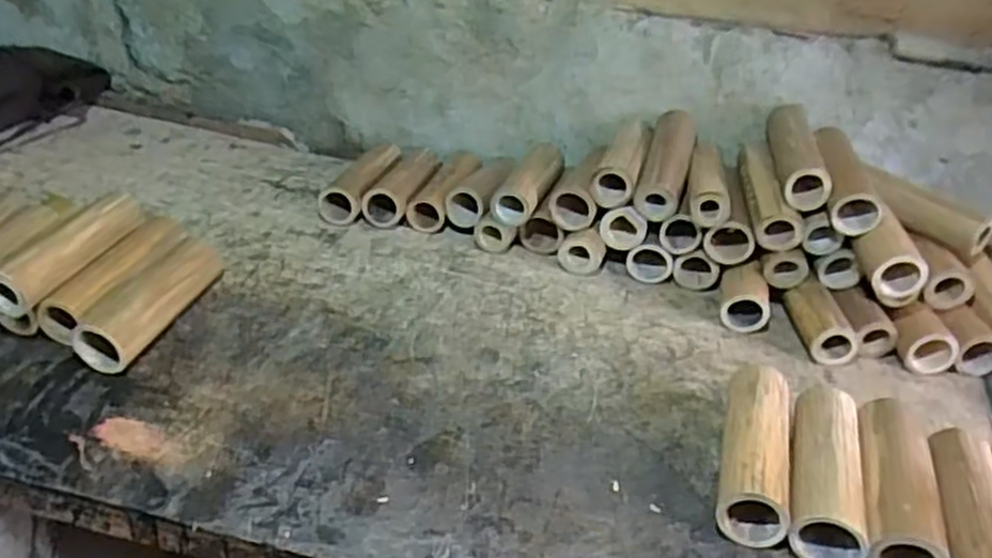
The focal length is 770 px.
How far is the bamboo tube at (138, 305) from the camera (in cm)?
80.0
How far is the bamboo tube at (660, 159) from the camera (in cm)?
97.0
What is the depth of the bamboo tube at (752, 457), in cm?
68.6
